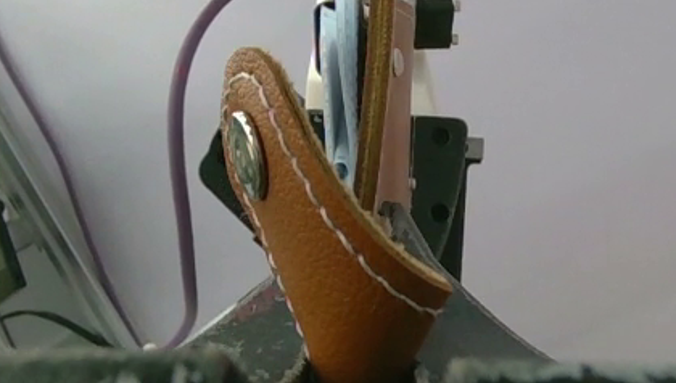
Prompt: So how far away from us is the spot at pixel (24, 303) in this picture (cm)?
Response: 79 cm.

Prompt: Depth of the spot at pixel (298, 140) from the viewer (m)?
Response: 0.08 m.

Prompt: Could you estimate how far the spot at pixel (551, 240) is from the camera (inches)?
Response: 27 in.

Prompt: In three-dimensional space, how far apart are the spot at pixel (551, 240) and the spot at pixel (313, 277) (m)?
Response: 0.65 m.

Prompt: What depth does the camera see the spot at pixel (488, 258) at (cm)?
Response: 70 cm.

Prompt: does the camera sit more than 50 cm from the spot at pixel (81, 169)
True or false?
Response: True.

